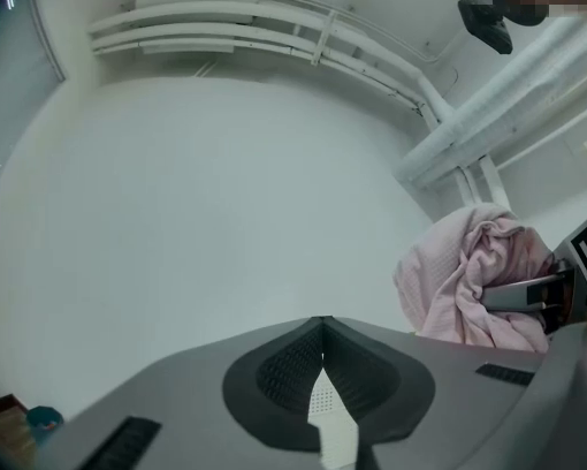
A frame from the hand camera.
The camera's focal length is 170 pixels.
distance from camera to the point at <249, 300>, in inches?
27.4
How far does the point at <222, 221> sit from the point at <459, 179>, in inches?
57.1
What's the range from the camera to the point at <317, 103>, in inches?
44.9
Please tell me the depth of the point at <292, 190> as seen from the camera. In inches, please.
34.4
